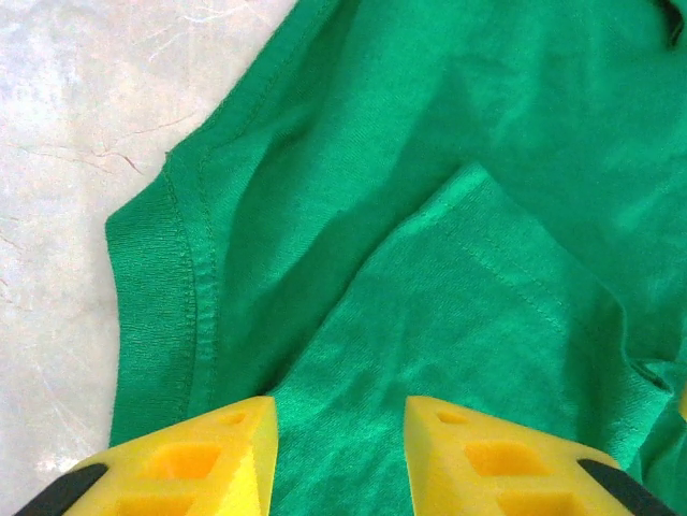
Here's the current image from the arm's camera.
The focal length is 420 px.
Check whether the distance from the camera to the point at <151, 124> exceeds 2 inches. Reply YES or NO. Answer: YES
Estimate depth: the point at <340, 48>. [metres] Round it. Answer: around 0.13 metres
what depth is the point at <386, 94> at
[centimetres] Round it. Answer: around 12 centimetres
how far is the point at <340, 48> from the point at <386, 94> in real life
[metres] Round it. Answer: around 0.02 metres
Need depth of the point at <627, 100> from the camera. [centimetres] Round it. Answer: around 16 centimetres
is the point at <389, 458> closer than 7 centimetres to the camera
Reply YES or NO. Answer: NO
